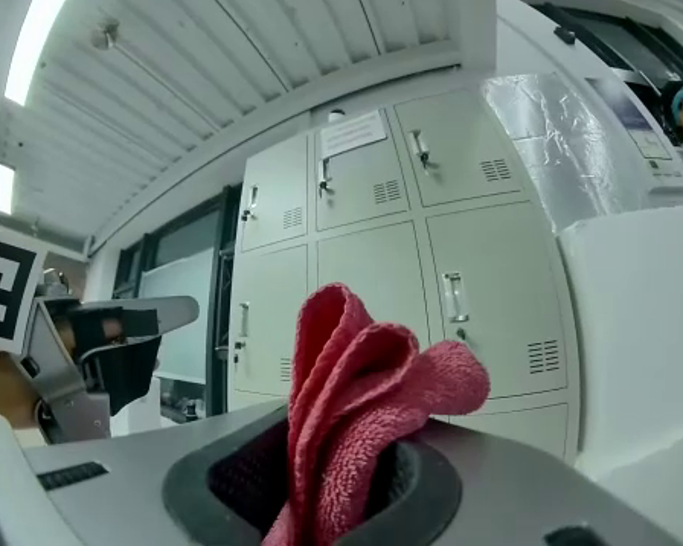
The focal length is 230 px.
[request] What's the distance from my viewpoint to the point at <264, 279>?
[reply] It's 671 mm away.
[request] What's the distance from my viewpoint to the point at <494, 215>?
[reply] It's 491 mm away.
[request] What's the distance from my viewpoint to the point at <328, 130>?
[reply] It's 756 mm away.
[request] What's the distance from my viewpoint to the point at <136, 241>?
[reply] It's 2759 mm away.
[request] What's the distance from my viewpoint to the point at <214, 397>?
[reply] It's 1432 mm away.
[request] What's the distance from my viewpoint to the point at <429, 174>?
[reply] It's 578 mm away.
